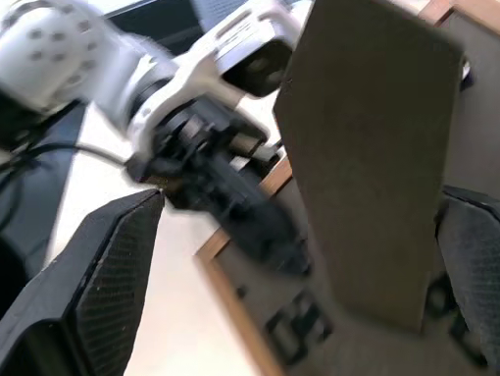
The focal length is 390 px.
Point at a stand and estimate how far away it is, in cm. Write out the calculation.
Position in the image: (369, 151)
Edge pixels: (283, 137), (444, 162)
Apparent size = √((444 − 283)² + (162 − 137)²) = 163 px
True size ≈ 4.2 cm
Depth = focal length × true size ÷ apparent size = 390 × 4.2 ÷ 163 = 10.0 cm
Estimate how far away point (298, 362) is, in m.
0.184
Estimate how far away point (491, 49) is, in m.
0.161
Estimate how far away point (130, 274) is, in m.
0.077
